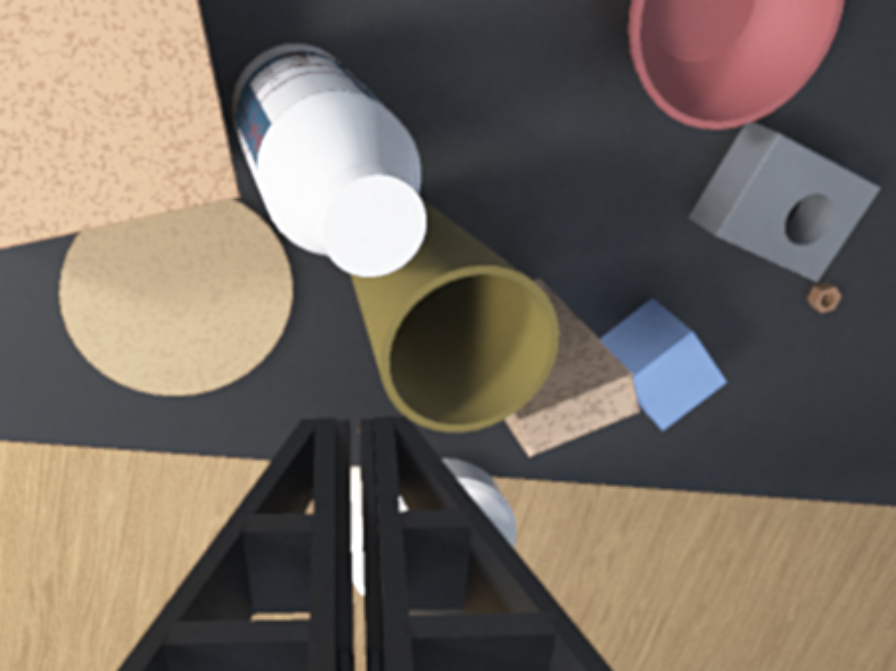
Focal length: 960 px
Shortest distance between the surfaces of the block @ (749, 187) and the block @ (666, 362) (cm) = 4.3
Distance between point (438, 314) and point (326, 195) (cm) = 15.2
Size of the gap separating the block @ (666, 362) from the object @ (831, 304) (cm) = 6.9
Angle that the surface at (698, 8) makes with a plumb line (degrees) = 90
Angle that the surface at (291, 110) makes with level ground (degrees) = 89
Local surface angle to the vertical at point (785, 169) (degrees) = 90
